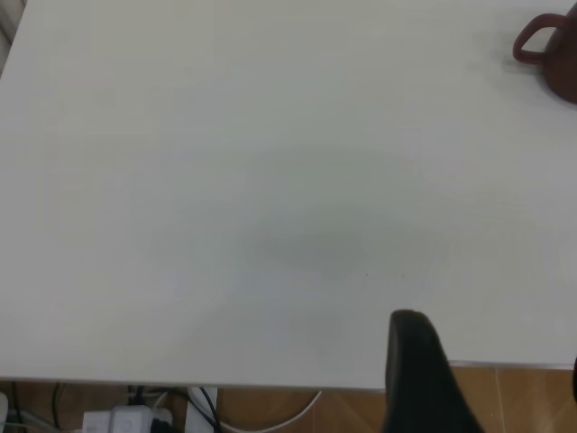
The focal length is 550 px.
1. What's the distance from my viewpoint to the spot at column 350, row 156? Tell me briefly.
Close to 53.3cm.
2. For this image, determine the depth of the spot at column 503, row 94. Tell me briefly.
Estimated at 56.6cm.
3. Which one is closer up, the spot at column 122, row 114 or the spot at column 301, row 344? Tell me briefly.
The spot at column 301, row 344, I think.
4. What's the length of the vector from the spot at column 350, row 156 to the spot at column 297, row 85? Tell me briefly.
Approximately 9.9cm.
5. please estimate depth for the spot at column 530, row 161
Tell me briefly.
Depth: 53.2cm.
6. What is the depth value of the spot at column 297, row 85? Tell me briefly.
Around 56.8cm.
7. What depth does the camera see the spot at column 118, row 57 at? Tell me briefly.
Estimated at 58.2cm.
